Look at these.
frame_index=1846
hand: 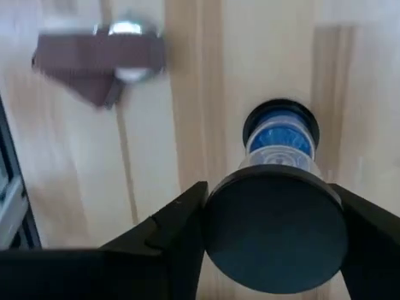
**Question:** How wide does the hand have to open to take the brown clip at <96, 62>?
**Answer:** About 0.047 meters

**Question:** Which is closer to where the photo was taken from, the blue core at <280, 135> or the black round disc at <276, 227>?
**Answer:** The black round disc

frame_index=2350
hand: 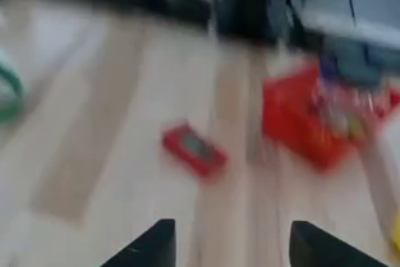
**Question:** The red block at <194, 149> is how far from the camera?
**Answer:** About 0.404 meters

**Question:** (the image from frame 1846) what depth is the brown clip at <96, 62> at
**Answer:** About 0.163 meters

